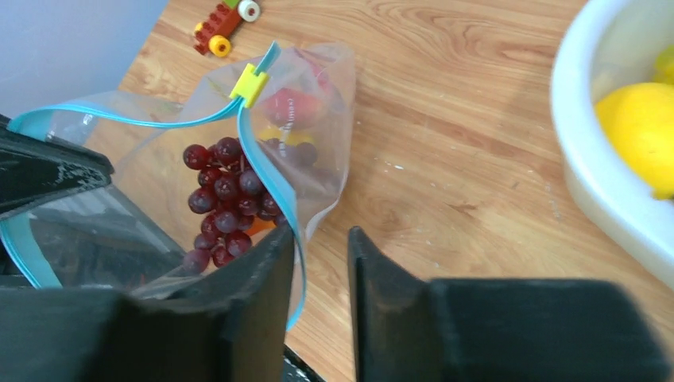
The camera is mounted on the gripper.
In the gripper's forward direction, the gap from the tips to the lemon at pixel (635, 111) measures 8.5 centimetres.
Compared with the fingertips, the lemon at pixel (635, 111) sits off to the side by 18.7 centimetres to the right.
